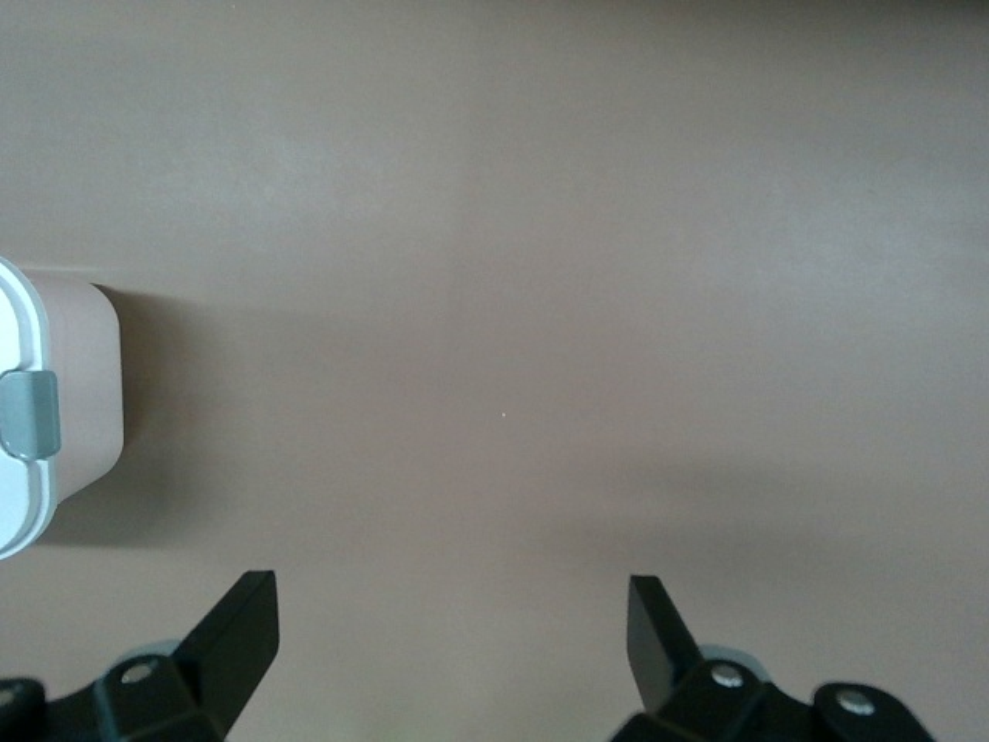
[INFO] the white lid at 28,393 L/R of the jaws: left
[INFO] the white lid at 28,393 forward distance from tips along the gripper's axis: 25.5 cm
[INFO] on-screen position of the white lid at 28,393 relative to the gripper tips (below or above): above
